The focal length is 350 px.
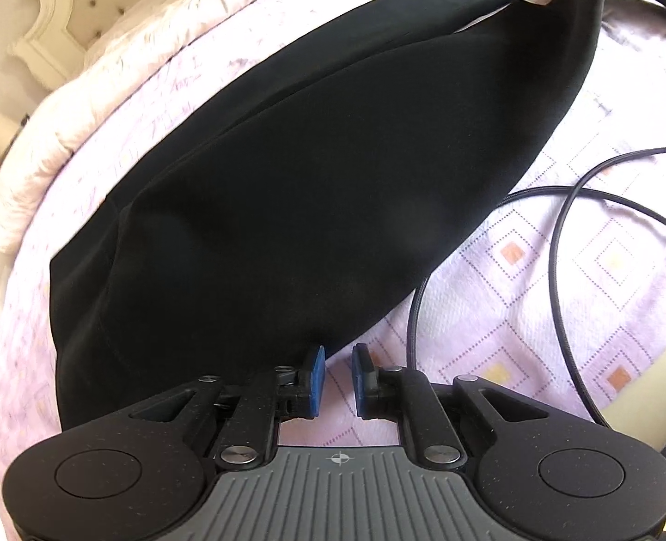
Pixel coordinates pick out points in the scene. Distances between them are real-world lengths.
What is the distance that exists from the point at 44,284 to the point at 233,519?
1.579 feet

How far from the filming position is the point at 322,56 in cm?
23.1

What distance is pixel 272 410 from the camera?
76 millimetres

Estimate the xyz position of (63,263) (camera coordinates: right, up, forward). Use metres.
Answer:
(-0.266, 0.008, 0.262)

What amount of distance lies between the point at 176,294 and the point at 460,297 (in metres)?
0.14

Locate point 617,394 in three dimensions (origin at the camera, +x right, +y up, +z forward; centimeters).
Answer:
(11.2, -4.8, 9.4)

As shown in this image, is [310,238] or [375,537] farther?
[310,238]

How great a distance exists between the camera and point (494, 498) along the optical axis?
44 millimetres

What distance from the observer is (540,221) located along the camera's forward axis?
0.444 feet

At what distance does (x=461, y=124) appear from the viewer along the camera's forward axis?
5.80 inches

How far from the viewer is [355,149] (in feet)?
0.51

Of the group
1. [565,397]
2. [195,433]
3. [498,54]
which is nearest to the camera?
[195,433]

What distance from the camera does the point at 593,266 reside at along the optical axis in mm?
117

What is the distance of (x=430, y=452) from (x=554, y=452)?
0.03 metres

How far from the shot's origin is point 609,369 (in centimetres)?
9.9

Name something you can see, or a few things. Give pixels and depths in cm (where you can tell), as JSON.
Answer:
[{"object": "black pants", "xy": [296, 188], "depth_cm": 16.0}, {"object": "bed sheet", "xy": [523, 298], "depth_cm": 12.6}, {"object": "black cable", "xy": [560, 225]}]

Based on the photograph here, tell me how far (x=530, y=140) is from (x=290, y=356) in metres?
0.16

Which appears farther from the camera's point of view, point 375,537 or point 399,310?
point 399,310
